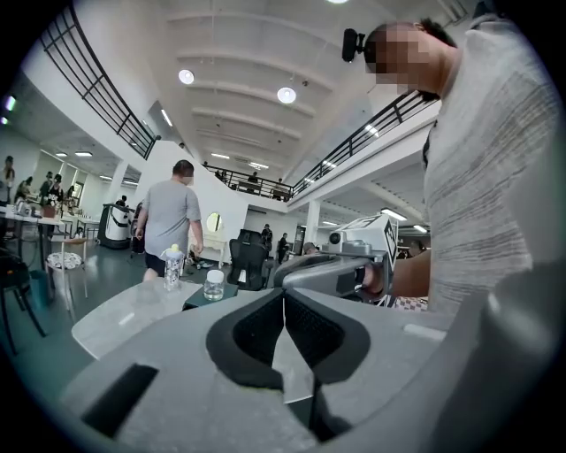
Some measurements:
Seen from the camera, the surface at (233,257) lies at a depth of 66 in.
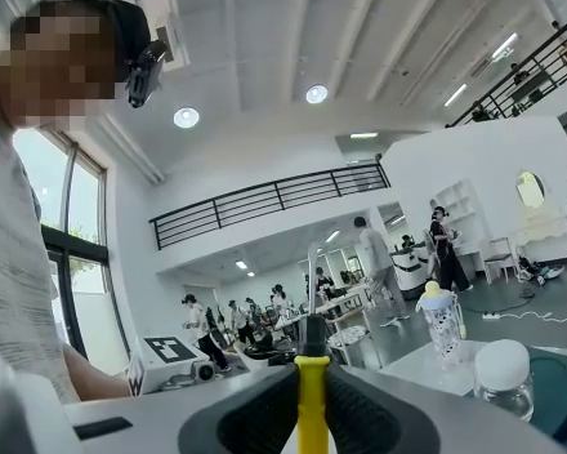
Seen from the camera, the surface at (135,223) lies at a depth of 140 in.
